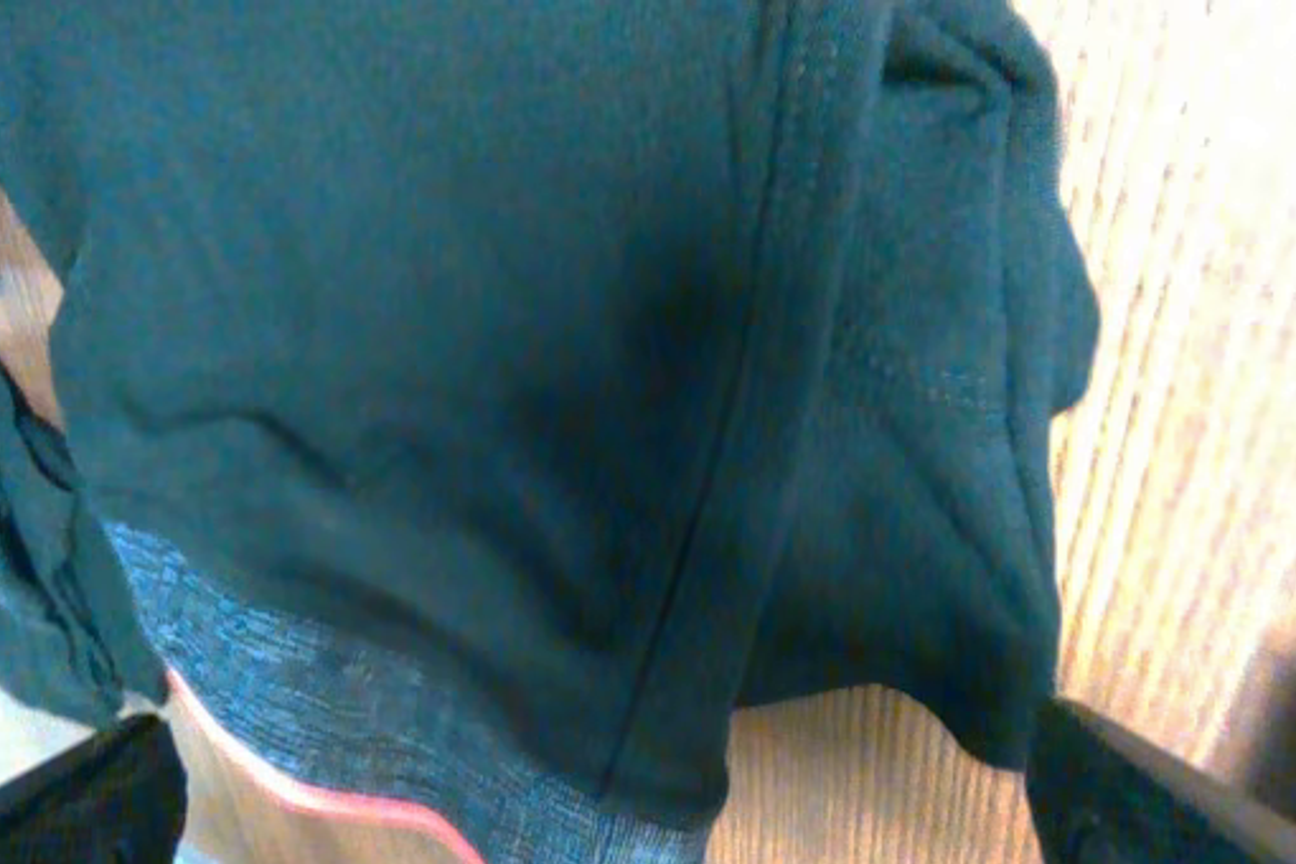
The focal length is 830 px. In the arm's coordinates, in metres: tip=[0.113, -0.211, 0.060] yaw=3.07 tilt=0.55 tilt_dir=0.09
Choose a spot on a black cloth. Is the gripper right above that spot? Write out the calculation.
Black cloth: at (570, 346)
Where the gripper would land: (709, 575)
Gap right in the image ≈ -0.028 m
Gap up in the image ≈ 0.028 m
Image right, in the arm's axes = (cos(yaw), sin(yaw)) = (cos(3.07), sin(3.07)) = (-0.997, 0.072)
Image up, in the arm's axes = (-sin(yaw), cos(yaw)) = (-0.072, -0.997)
Move = gap right × image right + gap up × image up = -0.028 × (-0.997, 0.072) + 0.028 × (-0.072, -0.997) = (0.026, -0.030) m
Goal = tip + move = (0.113, -0.211) + (0.026, -0.030) = (0.139, -0.241) m
Distance to move = √(0.026² + (-0.030)²) = 0.040 m
Lined up (within 0.02 m)? 0.040 ≥ 0.02, so no
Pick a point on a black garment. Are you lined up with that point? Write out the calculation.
Black garment: at (6, 547)
Where the gripper would land: (709, 575)
Gap right in the image ≈ -0.260 m
Gap up in the image ≈ -0.094 m (as if seen from straight overhead; perspective puts the point's pixel above the landing spot)
Image right, in the arm's axes = (cos(yaw), sin(yaw)) = (cos(3.07), sin(3.07)) = (-0.997, 0.072)
Image up, in the arm's axes = (-sin(yaw), cos(yaw)) = (-0.072, -0.997)
Move = gap right × image right + gap up × image up = -0.260 × (-0.997, 0.072) + (-0.094) × (-0.072, -0.997) = (0.266, 0.075) m
Goal = tip + move = (0.113, -0.211) + (0.266, 0.075) = (0.379, -0.136) m
Distance to move = √(0.266² + 0.075²) = 0.276 m
Lined up (within 0.02 m)? 0.276 ≥ 0.02, so no
